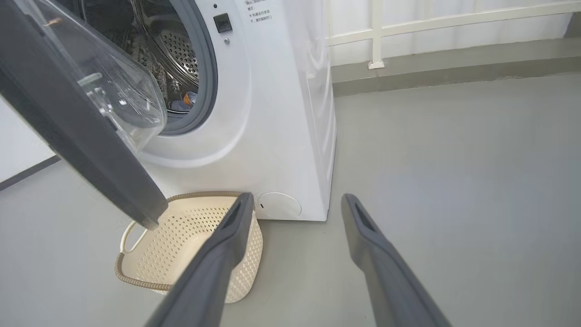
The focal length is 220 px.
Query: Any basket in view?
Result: Yes.
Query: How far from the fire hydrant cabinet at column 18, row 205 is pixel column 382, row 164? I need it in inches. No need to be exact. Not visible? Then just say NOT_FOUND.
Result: NOT_FOUND
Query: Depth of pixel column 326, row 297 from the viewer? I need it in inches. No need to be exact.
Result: 16 inches.
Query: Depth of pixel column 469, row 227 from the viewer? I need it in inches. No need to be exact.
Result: 17 inches, roughly.
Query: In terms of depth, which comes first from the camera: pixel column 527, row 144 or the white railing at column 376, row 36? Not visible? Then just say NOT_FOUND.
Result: It looks like pixel column 527, row 144 is nearer.
